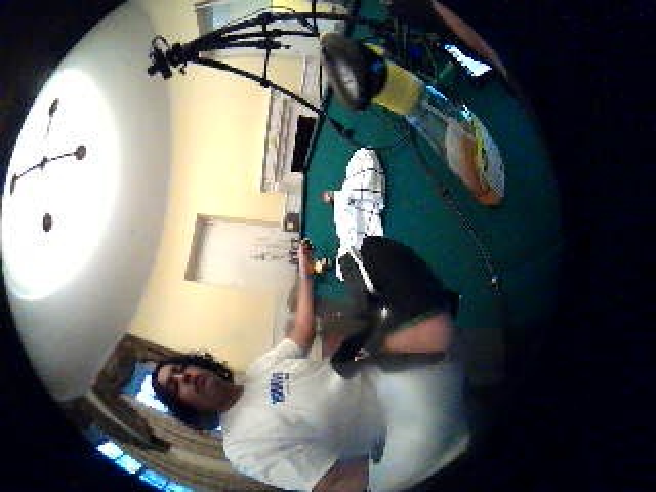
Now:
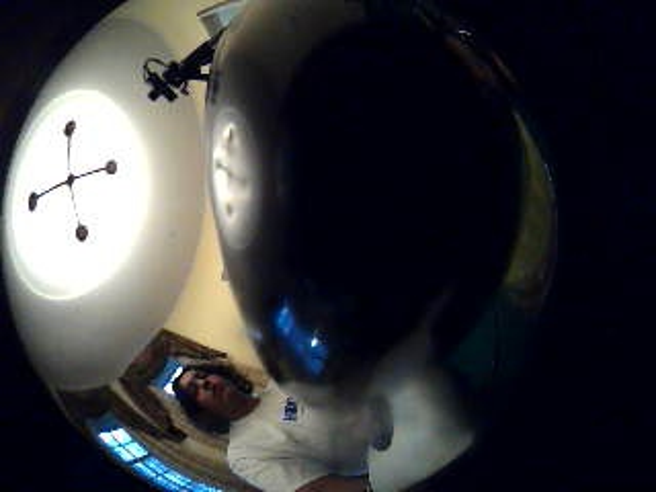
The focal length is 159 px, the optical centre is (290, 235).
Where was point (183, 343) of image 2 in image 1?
[149, 347]
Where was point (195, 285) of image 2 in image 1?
[158, 285]
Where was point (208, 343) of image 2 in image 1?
[173, 346]
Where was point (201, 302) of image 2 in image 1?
[165, 302]
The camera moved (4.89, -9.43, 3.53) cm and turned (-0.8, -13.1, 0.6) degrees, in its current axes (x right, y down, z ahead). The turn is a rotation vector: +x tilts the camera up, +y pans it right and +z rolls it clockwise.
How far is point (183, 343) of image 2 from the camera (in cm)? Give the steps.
Same point in image 1: (149, 347)
Lens distortion: too large to triangulate
Depth by eye ≈ 205.6 cm
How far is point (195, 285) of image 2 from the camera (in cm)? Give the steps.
Same point in image 1: (158, 285)
Lens distortion: too large to triangulate
Depth by eye ≈ 295.8 cm
